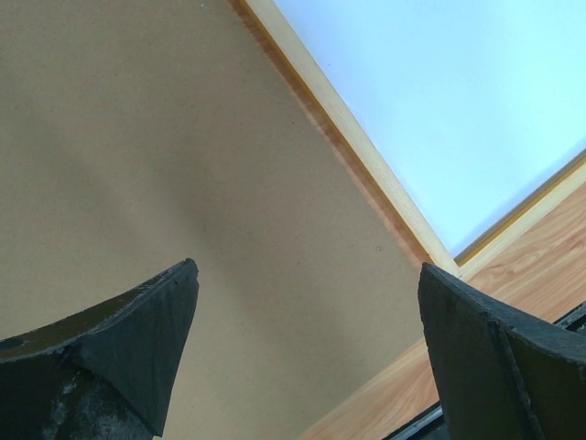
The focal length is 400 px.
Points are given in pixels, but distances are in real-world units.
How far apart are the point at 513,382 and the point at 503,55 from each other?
30.6 cm

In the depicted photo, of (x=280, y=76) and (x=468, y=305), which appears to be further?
(x=280, y=76)

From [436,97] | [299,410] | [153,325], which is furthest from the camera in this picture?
[299,410]

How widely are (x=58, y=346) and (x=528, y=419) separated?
0.292 feet

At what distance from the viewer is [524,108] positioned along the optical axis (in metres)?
0.317

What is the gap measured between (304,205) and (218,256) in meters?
0.076

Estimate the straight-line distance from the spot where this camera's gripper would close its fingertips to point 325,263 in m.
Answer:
0.170

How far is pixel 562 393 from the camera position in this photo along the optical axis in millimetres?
63

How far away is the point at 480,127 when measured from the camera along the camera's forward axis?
31.5 cm

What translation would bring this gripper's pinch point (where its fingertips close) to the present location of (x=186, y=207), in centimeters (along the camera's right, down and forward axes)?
(-8.3, -2.8, 14.4)

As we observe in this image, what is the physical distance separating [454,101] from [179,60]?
0.209 metres

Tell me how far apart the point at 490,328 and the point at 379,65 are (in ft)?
0.820

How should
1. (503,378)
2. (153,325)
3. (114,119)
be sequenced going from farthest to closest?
(114,119) > (153,325) > (503,378)

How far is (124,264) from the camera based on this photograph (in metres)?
0.295

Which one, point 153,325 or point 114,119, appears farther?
point 114,119

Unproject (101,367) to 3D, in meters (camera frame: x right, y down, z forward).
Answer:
(-0.039, 0.030, 0.081)

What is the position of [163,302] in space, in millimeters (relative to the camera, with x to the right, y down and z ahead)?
(-37, 23, 114)

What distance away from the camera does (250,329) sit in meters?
0.320

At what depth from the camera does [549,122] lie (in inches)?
12.66

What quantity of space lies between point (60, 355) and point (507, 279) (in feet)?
1.210

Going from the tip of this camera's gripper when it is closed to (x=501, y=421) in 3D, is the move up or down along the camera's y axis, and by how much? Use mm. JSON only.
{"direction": "down", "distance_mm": 25}

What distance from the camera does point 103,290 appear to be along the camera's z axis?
0.975 ft

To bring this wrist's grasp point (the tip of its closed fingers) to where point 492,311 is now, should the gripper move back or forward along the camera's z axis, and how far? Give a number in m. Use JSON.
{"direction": "back", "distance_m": 0.054}

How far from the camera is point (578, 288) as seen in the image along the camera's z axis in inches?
14.36

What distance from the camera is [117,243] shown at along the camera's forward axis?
292 millimetres

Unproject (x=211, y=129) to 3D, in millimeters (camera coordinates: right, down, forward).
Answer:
(-58, -64, 285)
